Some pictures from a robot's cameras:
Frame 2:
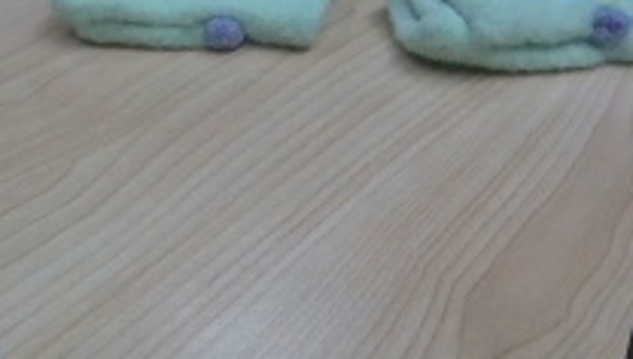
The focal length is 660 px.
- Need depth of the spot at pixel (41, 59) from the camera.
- Somewhere near 26 cm.
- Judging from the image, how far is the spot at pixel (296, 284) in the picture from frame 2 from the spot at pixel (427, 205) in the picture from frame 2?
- About 5 cm, straight-line.
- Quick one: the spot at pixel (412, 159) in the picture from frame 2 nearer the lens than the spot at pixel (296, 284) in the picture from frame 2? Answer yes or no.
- No
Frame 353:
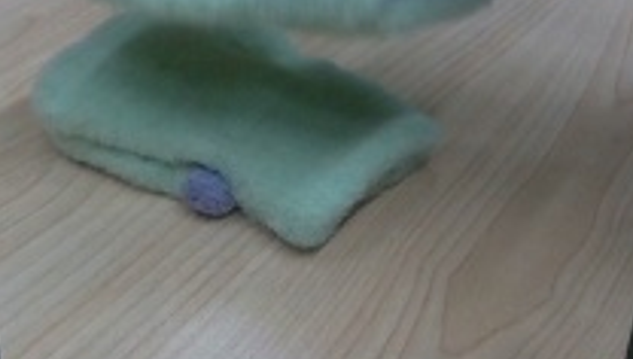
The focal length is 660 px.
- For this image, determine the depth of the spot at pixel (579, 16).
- 29 cm from the camera.
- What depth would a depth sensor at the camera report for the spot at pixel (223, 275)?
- The depth is 17 cm.
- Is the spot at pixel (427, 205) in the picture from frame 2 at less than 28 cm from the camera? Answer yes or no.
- Yes
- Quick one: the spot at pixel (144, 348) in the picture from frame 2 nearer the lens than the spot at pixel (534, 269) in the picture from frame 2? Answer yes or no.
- Yes
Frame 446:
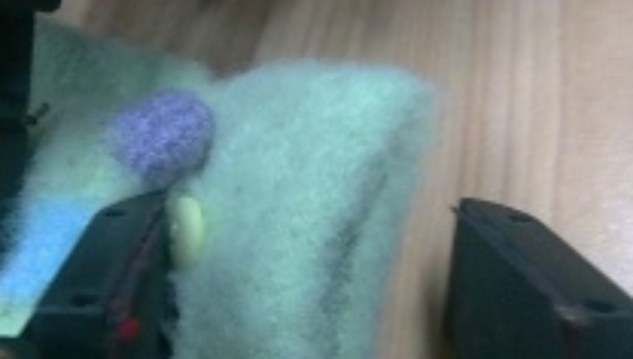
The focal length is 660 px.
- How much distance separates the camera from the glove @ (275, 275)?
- Its depth is about 9 cm.
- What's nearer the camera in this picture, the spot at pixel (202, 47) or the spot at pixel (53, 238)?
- The spot at pixel (53, 238) is closer to the camera.
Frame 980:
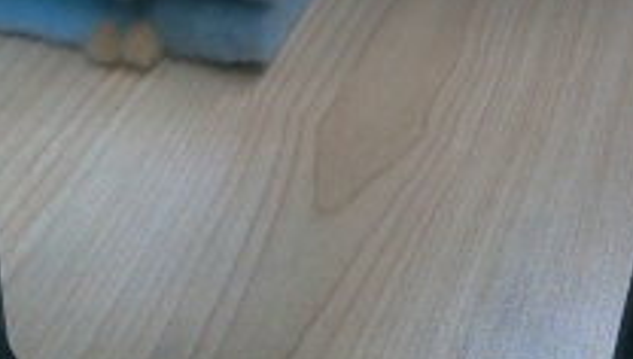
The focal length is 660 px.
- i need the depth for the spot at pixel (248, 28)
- The depth is 16 cm.
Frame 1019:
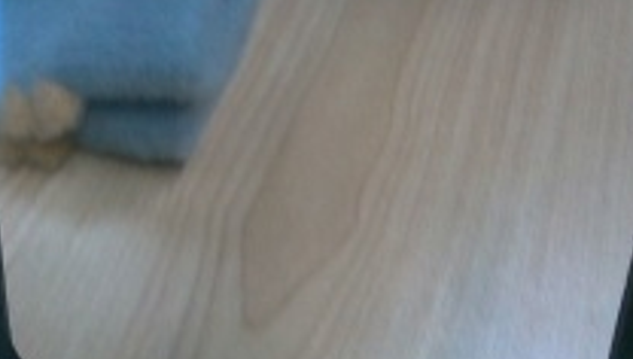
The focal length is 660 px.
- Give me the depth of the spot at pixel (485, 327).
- Maybe 13 cm.
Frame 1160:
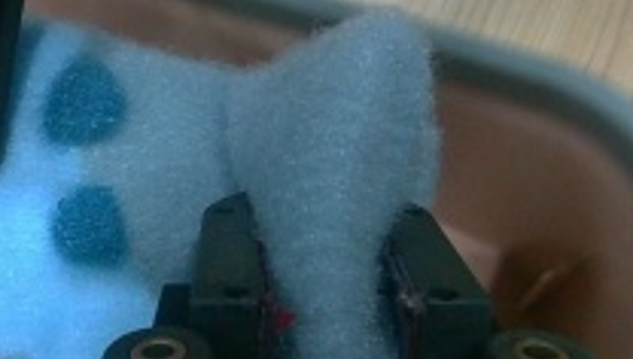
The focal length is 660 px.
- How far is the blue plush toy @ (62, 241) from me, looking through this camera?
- Close to 11 cm.
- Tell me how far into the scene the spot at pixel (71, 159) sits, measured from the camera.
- Roughly 11 cm.
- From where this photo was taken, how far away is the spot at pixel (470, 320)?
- Somewhere near 8 cm.
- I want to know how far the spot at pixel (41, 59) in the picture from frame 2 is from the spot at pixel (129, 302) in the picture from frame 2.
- Estimated: 14 cm.
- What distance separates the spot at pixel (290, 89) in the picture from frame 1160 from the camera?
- Close to 10 cm.
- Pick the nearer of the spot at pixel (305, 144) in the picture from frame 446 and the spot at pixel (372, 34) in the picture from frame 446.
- The spot at pixel (305, 144) in the picture from frame 446 is closer.
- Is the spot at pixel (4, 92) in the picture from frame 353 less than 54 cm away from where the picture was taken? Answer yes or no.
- Yes
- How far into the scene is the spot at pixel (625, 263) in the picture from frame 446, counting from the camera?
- Looks like 11 cm.
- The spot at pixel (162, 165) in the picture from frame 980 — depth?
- It's 15 cm away.
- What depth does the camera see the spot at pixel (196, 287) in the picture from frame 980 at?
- The spot at pixel (196, 287) in the picture from frame 980 sits about 13 cm away.
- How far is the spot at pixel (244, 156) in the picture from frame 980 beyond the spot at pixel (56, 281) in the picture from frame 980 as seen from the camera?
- The spot at pixel (244, 156) in the picture from frame 980 sits 2 cm further back.
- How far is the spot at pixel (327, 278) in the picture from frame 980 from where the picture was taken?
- It's roughly 13 cm from the lens.
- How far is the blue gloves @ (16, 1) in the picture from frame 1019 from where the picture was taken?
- Roughly 14 cm.
